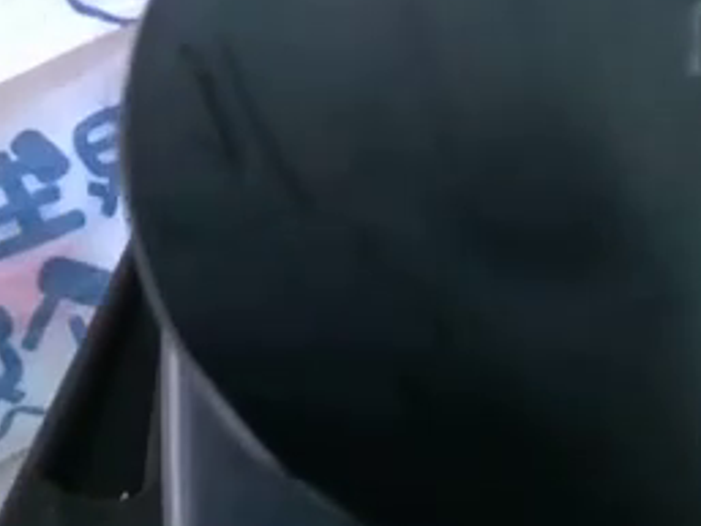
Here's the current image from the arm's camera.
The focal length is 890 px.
The distance from the camera to the spot at pixel (34, 243) is 192 mm.
The spot at pixel (110, 34) and the spot at pixel (4, 352) are 75 mm apart.
The spot at pixel (105, 235) has a depth from the camera of 197 mm.
The z-distance from the camera to the spot at pixel (115, 23) is 198 mm.
Seen from the camera, the spot at pixel (15, 153) lies at a depth of 192 mm.
Along the camera's viewing axis, the spot at pixel (4, 352) is 186 mm out.
